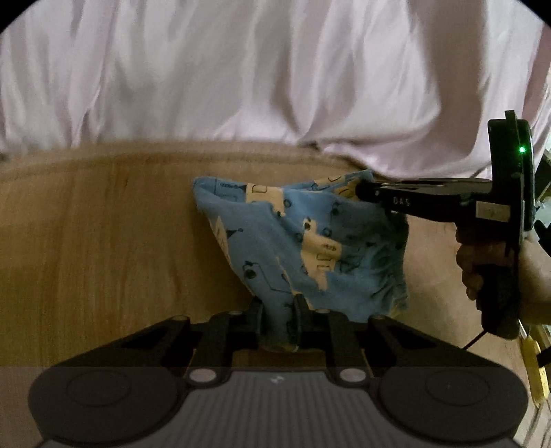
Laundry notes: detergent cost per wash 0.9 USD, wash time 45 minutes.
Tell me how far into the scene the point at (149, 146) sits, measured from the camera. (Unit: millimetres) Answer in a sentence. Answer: It's roughly 338mm from the lens.
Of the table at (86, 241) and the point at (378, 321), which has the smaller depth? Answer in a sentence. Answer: The point at (378, 321) is the nearer one.
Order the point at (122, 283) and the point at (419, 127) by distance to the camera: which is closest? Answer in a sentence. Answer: The point at (122, 283) is closer to the camera.
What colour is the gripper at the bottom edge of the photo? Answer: The gripper at the bottom edge is black.
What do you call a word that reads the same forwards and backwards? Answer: A word that reads the same in both directions is called a palindrome.
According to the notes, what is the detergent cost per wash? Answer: 0.9 USD
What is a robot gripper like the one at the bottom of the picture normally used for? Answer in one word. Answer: Grasping
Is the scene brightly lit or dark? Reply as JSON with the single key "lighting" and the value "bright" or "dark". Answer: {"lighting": "bright"}
